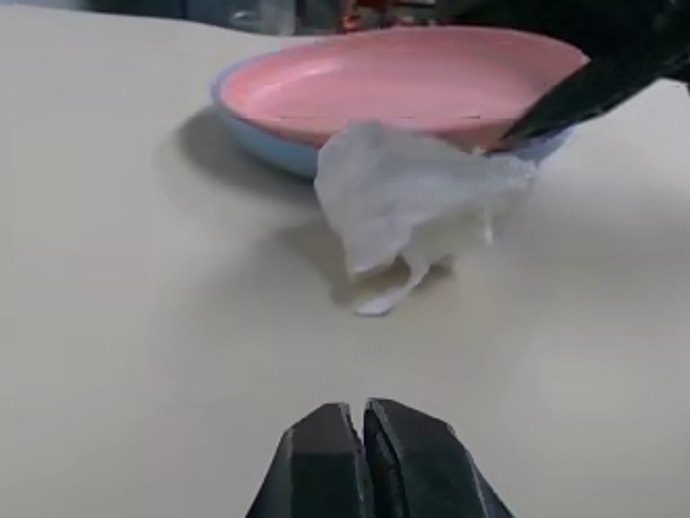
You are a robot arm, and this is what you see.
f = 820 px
<question>How far away does the blue plate seen at (264, 148) sit from the point where this was shot (cm)?</question>
<answer>It's roughly 38.0 centimetres from the lens.</answer>
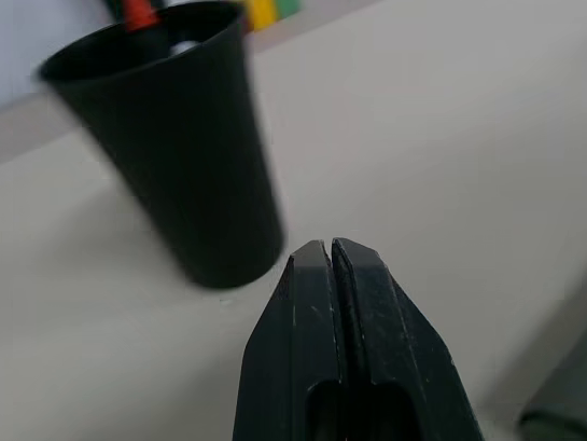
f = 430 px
<question>How far away does the cup seen at (176, 148) sit from the point where this was shot (cm)?</question>
<answer>It's roughly 15.5 centimetres from the lens.</answer>
